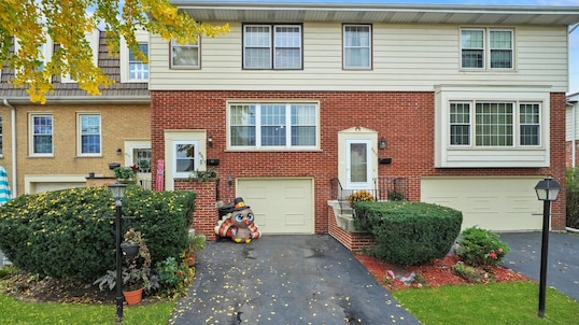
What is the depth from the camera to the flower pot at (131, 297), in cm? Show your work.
Edges: (122, 293), (142, 293)
Actual span across the view ≈ 31.6 cm
Apparent span = 142 - 122 = 20 px
Focal length ≈ 300 px
Distance from the camera = focal length * actual span / apparent span = 300 * 31.6 / 20 = 474.0 cm
